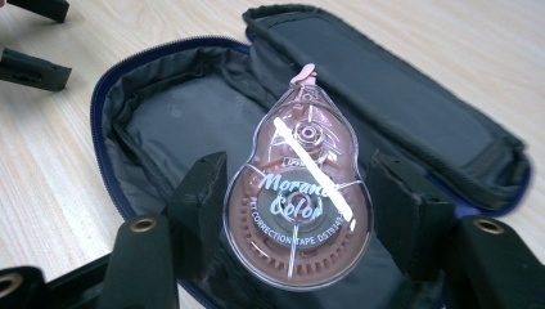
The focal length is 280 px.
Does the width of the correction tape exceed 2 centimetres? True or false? True
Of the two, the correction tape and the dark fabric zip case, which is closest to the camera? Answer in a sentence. The correction tape is closer to the camera.
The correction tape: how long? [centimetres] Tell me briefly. Estimated 5.7 centimetres.
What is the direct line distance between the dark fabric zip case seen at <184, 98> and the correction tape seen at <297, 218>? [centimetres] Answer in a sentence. I'd say 16.2 centimetres.
